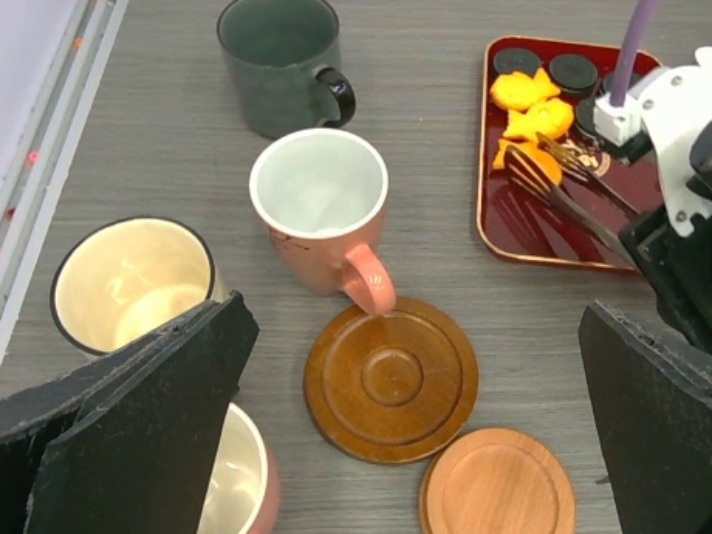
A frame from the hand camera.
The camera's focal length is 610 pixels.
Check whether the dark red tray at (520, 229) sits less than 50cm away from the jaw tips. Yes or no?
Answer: yes
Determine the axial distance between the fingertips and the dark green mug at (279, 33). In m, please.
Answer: about 0.366m
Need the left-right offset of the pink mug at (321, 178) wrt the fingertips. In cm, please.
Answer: 6.6cm to the left
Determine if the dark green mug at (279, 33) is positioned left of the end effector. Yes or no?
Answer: yes
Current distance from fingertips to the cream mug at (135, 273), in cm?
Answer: about 29.1cm
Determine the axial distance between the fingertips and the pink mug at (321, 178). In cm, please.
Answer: about 21.3cm
